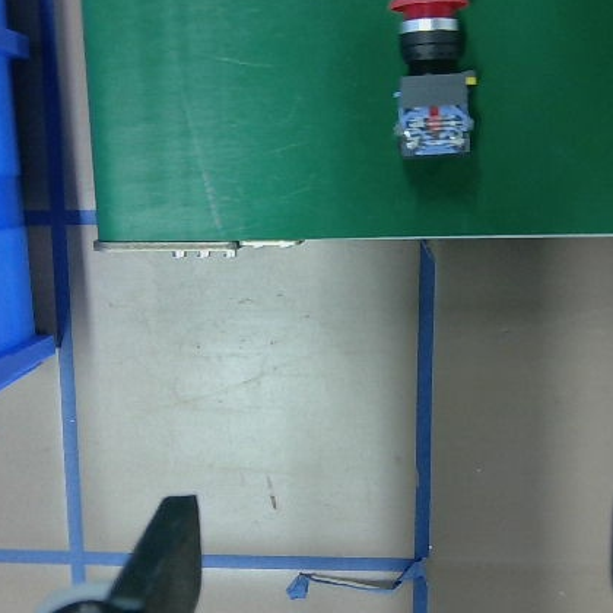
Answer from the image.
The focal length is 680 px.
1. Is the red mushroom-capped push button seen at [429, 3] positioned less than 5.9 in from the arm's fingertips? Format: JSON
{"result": false}
